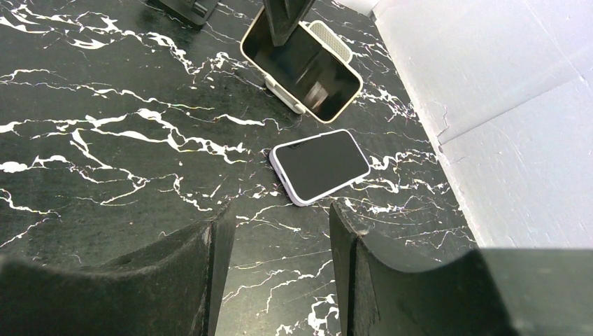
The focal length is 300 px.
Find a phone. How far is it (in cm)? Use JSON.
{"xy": [319, 162], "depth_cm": 37.9}
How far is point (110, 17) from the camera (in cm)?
31.6
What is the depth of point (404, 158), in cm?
52.1
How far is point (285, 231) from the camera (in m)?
0.320
